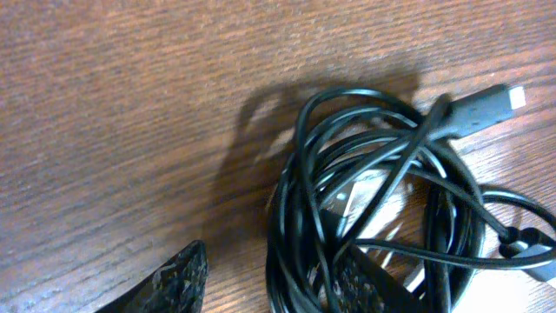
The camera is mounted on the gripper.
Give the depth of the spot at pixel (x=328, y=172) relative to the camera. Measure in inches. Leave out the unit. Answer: 3.9
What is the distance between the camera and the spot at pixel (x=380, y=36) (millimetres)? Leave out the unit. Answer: 109
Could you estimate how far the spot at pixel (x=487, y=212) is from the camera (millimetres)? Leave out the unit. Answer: 102
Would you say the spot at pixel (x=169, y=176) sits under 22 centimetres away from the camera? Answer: yes
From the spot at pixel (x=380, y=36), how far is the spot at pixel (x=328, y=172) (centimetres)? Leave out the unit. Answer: 5.7
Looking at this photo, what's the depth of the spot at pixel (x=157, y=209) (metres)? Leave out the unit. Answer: 0.094
